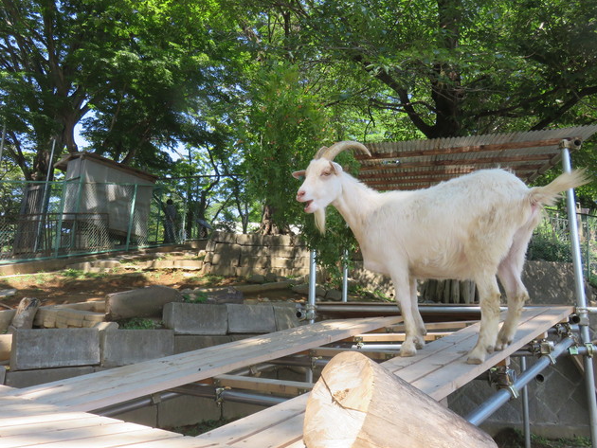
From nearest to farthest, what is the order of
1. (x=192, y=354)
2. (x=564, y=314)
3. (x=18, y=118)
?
(x=192, y=354) → (x=564, y=314) → (x=18, y=118)

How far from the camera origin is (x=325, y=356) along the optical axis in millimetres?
4363

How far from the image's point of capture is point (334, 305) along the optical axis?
19.5 feet

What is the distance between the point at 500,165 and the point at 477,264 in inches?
114

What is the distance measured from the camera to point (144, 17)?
1308 centimetres

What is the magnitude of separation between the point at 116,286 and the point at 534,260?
336 inches

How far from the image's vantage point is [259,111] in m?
3.98

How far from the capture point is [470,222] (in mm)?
3272

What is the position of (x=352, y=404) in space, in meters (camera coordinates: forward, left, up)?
(1.60, -0.19, -0.64)

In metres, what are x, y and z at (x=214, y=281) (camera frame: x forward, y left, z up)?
(9.77, 1.81, -1.25)

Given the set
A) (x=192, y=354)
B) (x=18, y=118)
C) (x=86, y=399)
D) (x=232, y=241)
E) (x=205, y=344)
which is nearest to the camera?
(x=86, y=399)

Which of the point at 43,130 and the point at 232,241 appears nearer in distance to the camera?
the point at 232,241

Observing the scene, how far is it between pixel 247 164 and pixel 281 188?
0.37m

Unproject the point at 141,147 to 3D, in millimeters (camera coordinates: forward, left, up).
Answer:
(15944, 5564, 2726)

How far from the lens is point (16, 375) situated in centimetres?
461

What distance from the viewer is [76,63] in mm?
13393

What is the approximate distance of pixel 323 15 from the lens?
24.5 feet

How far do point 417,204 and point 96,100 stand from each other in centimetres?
1417

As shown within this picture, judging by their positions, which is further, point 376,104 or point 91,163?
point 91,163

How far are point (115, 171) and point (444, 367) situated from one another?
40.4 feet

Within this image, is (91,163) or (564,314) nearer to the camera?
(564,314)

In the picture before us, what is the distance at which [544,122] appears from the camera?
8.28 m

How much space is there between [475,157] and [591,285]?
20.9 feet
